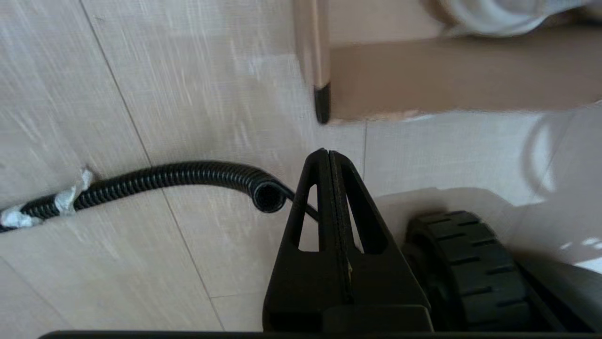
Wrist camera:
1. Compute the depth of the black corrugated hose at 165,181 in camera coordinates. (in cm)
~26.7 cm
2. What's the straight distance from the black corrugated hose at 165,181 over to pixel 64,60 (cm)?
~11.5 cm
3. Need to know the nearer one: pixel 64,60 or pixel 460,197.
Pixel 64,60
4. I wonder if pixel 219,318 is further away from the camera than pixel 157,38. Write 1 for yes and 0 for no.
1
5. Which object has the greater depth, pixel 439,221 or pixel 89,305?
Pixel 89,305
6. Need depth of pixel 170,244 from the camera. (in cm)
~34.6 cm
